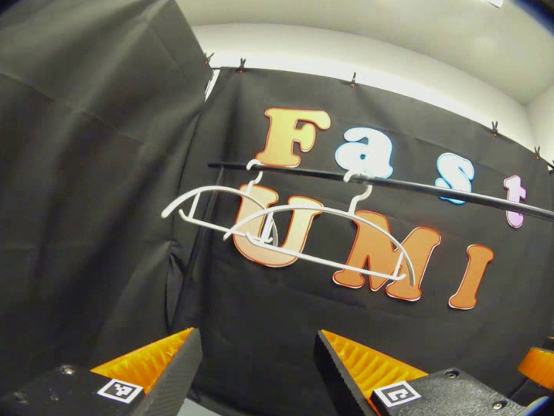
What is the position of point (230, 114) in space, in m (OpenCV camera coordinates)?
(-0.207, -0.489, 1.049)

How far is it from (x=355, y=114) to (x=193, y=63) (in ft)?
2.450

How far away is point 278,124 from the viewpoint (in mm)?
987

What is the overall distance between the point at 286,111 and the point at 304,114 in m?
0.083

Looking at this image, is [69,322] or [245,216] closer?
[69,322]

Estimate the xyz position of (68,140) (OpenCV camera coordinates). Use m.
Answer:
(-0.512, -0.202, 0.429)

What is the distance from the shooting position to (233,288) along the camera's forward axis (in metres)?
0.888

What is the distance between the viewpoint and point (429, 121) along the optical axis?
2.837 ft

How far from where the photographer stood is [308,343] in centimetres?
78.2

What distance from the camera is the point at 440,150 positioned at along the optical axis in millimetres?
830

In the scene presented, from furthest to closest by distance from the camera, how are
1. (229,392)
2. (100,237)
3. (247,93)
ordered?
(247,93)
(229,392)
(100,237)

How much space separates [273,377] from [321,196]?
0.839m

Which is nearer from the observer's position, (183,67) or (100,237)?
(100,237)

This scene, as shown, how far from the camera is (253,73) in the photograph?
107.7 cm

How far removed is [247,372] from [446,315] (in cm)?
83.4

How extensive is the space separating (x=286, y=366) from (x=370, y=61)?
2043mm

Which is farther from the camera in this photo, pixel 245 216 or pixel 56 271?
pixel 245 216

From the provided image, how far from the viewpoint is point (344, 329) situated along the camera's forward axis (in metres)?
0.771

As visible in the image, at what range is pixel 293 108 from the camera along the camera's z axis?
39.05 inches

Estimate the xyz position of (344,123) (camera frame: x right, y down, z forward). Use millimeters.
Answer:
(278, -395, 937)

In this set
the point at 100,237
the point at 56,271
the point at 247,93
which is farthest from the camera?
the point at 247,93

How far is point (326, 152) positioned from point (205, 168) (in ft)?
1.673

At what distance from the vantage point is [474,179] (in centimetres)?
77.8
